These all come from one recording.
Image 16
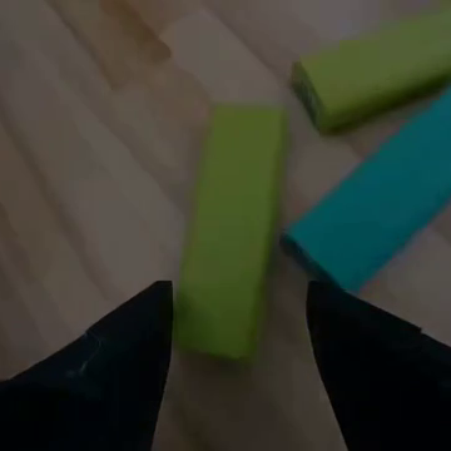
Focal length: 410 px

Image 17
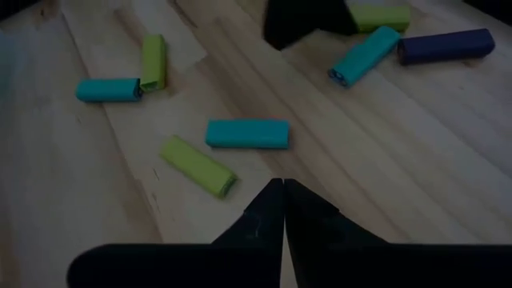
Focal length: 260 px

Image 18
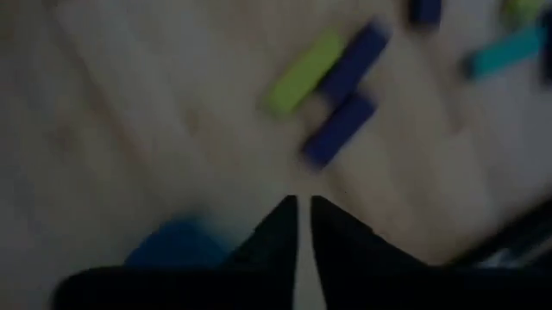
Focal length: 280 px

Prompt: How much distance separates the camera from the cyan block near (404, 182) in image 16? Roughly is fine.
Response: Approximately 5 inches

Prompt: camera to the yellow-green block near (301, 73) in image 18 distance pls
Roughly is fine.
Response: Approximately 9 inches

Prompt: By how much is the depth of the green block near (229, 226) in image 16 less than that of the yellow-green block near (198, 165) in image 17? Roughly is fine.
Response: 4 inches

